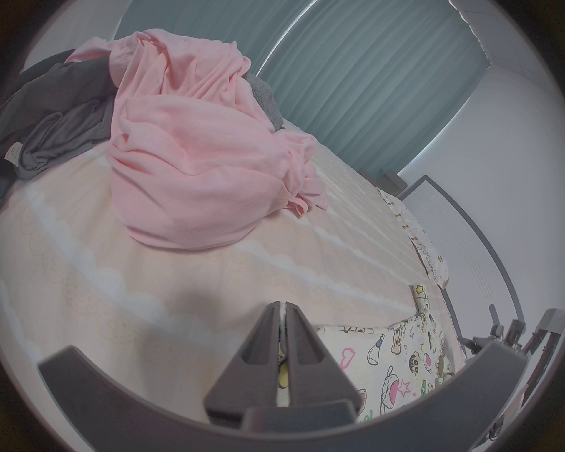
> Quick one: depth of the point at 332,337, in centimeters? Roughly is fine. Format: JSON
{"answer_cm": 10}
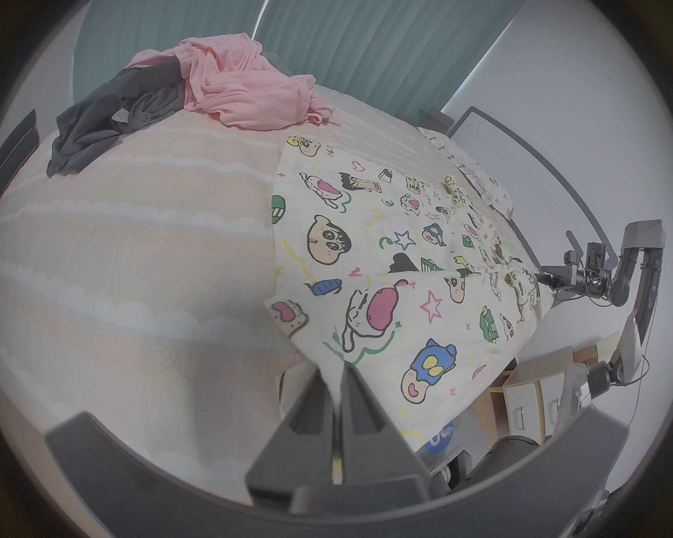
> Quick one: depth of the point at 193,147, in centimeters? Roughly is fine. Format: JSON
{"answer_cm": 15}
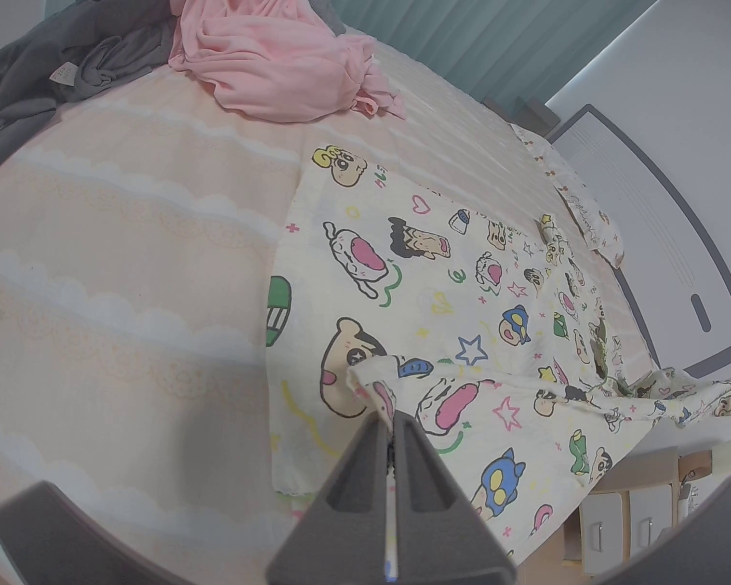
> Quick one: depth of the point at 573,253, in centimeters? Roughly is fine. Format: JSON
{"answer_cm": 47}
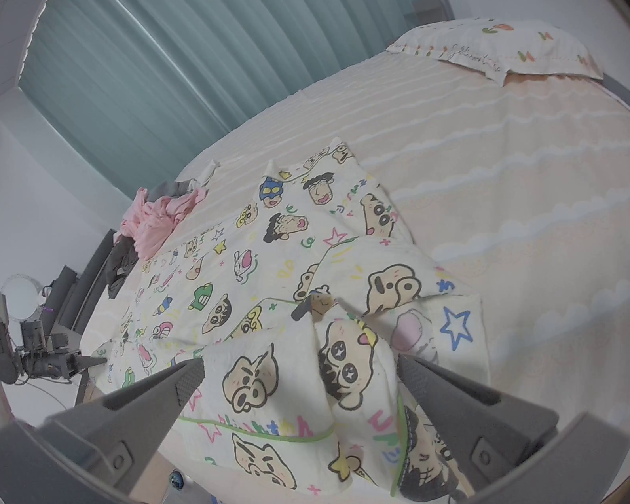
> Quick one: depth of the point at 296,243, in centimeters? Roughly is fine. Format: JSON
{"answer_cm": 23}
